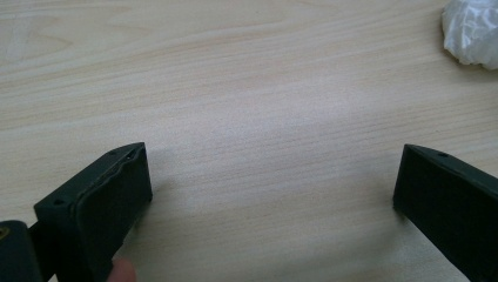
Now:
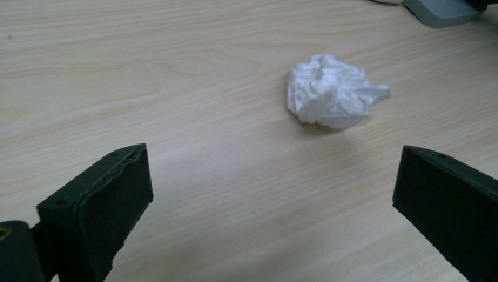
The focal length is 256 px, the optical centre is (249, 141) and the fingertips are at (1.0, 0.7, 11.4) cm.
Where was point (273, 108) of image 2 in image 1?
[421, 47]
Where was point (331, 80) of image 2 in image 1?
out of view
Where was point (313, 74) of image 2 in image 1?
[492, 1]
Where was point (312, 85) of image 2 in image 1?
[494, 13]
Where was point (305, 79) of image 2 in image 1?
[482, 7]
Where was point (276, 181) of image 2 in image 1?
[432, 128]
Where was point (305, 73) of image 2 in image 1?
[481, 0]
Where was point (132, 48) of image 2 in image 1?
out of view
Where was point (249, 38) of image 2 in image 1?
out of view
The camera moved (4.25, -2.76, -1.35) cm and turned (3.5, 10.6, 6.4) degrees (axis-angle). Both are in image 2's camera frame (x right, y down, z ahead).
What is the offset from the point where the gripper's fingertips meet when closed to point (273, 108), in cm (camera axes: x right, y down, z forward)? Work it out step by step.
Match in image 1: (421, 47)
Lens distortion: small
With the camera's turn undone = (421, 47) rotated by (-3.5, -10.6, -6.4) degrees = (348, 58)
Parallax in x = 348 - 273 = 75 px
Pixels from centre = 348 - 249 = 99 px
Depth = (focal length * move right - pixels from centre * move ahead) / parallax = (256 * 4.25 - 99 * (-1.35)) / 75 = (1088 - (-133.65)) / 75 = 1221.65 / 75 = 16.3 cm
Right of the camera = (x - centre x) * depth / focal length = (273 - 249) * 16.3 / 256 = 1.5 cm
Down from the camera = (y - centre y) * depth / focal length = (108 - 141) * 16.3 / 256 = -2.1 cm
From the fingertips = (right, down, depth) - fingertips = (1.5, -2.1, 16.3) - (1.0, 0.7, 11.4) = (0.5, -2.8, 4.9) cm
Between the fingers? no
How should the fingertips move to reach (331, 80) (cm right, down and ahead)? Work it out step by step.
Match in image 1: out of view, so can't triangulate
Depth: about 14.2 cm
Right of the camera = (x - centre x) * depth / focal length = (331 - 249) * 14.2 / 256 = 4.5 cm
Down from the camera = (y - centre y) * depth / focal length = (80 - 141) * 14.2 / 256 = -3.4 cm
From the fingertips = (right, down, depth) - fingertips = (4.5, -3.4, 14.2) - (1.0, 0.7, 11.4) = (3.5, -4.1, 2.8) cm
Between the fingers? no
